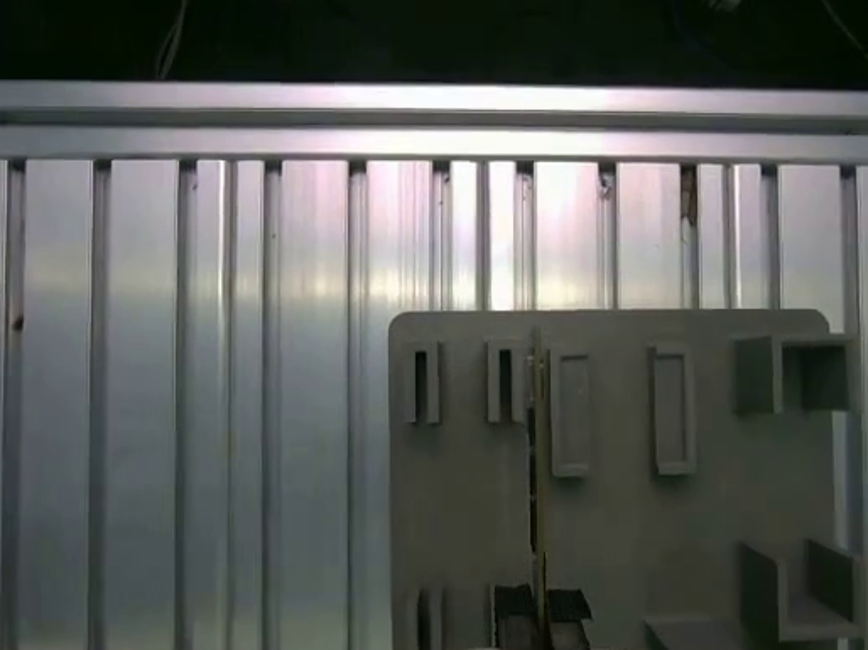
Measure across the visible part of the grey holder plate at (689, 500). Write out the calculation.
Real span ≈ 20.5 cm
Opposite edges: (392, 503), (833, 503)
Span in pixels = 833 - 392 = 441 px
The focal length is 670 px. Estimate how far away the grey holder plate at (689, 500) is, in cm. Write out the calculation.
Depth = focal length * real span / span in pixels = 670 * 20.5 / 441 = 31.1 cm
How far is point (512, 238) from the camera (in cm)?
31.9
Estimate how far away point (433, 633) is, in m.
0.283
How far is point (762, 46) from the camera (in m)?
1.148
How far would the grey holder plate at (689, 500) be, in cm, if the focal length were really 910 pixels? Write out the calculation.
Depth = focal length * real span / span in pixels = 910 * 20.5 / 441 = 42.3 cm
